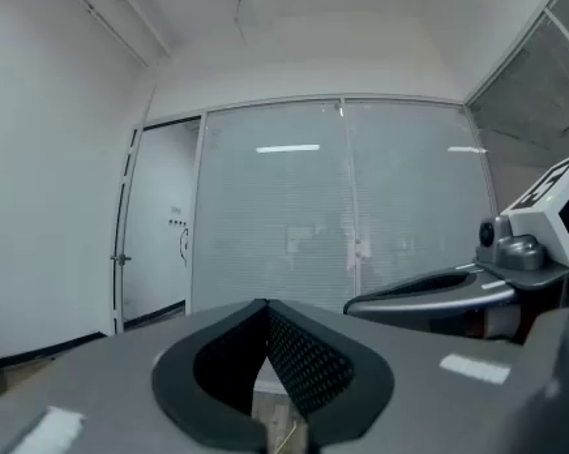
Between the point at x=401, y=132 and the point at x=152, y=127, the more distant from the lens is the point at x=152, y=127.
The point at x=247, y=31 is at a depth of 1.43 meters.
Looking through the camera, the point at x=230, y=68 is about 1.46 meters away.
As far as I can tell, the point at x=153, y=329 is 0.07 meters from the camera.
The camera sees the point at x=360, y=145 at a depth of 1.31 meters.
